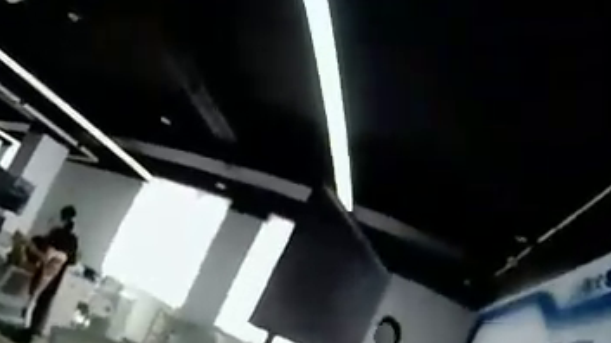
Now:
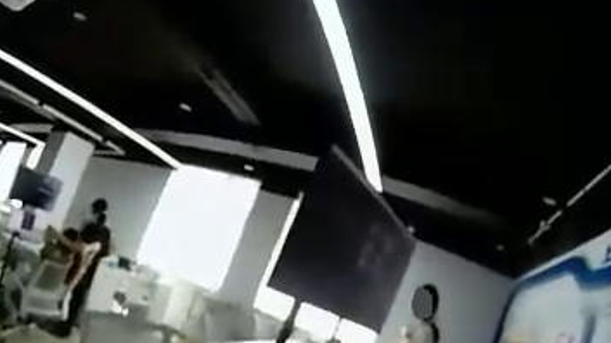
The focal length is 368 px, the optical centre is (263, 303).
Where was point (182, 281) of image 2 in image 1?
[145, 296]
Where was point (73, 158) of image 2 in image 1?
[47, 161]
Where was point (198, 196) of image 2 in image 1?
[167, 210]
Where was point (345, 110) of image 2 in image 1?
[324, 136]
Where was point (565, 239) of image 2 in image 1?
[532, 274]
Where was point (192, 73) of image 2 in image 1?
[178, 86]
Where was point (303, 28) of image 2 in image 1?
[292, 52]
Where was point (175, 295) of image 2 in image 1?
[137, 309]
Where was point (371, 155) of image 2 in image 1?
[346, 183]
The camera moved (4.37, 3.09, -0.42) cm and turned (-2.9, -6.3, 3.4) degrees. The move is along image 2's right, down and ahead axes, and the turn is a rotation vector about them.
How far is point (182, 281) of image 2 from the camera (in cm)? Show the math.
Same point in image 1: (145, 296)
Lens distortion: small
With the camera's turn undone = (145, 296) rotated by (2.9, 6.3, -3.4) degrees = (187, 283)
Parallax in x = 187 − 182 = 5 px, too small to triangulate
Depth ≈ 531.9 cm
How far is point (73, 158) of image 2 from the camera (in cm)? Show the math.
Same point in image 1: (47, 161)
Lens distortion: too large to triangulate
Depth ≈ 548.0 cm
